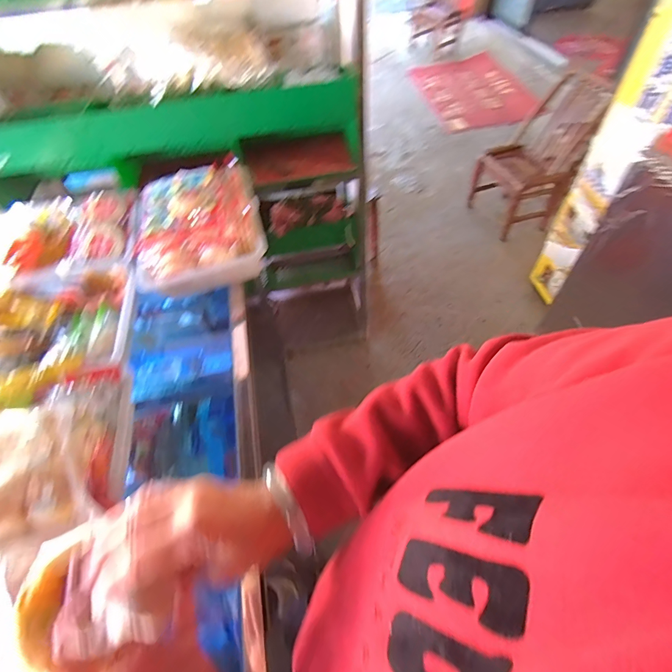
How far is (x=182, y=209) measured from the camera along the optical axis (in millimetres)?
780

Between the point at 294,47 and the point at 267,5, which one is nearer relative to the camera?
the point at 267,5

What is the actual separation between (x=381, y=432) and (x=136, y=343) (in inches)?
31.91

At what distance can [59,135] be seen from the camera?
88.8 cm

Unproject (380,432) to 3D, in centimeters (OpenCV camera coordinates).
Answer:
(3.6, 7.8, 31.0)

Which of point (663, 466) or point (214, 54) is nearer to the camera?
point (663, 466)

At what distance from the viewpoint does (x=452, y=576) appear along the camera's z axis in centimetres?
19.0

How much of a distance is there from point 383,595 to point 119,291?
711 mm

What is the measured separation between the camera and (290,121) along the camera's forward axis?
3.187 ft

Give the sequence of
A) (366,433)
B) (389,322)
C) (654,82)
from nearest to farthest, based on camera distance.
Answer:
(366,433)
(654,82)
(389,322)

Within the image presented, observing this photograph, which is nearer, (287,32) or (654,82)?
(287,32)

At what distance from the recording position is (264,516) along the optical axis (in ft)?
0.926

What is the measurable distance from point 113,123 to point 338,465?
0.972 meters

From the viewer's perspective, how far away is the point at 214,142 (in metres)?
0.979

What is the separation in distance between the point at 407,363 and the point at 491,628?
1405mm

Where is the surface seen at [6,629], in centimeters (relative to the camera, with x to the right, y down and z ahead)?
(-21.9, 19.5, 25.4)

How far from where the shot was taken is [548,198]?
1.923 metres

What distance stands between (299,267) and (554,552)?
4.148ft

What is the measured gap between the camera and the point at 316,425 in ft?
1.117

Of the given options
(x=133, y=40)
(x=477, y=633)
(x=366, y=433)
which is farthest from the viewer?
(x=133, y=40)

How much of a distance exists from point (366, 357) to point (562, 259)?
862mm

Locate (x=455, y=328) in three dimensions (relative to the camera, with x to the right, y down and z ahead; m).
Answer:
(0.487, -0.029, 1.562)

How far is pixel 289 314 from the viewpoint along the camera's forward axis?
5.095ft
